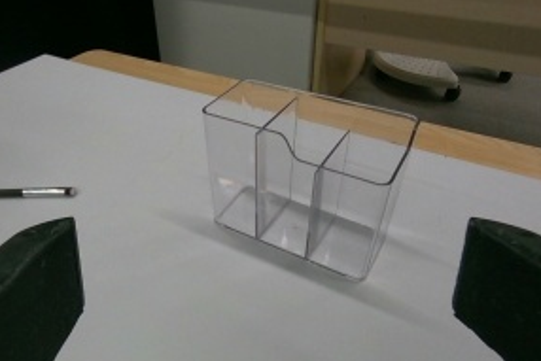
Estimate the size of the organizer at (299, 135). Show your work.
Real span: about 12.8 cm
Opposite edges: (206, 148), (394, 200)
Span in pixels = sqrt((394 - 206)^2 + (200 - 148)^2) = 195 px
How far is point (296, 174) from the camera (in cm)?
25.7
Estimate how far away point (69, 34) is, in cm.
154.2
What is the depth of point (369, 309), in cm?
26.7
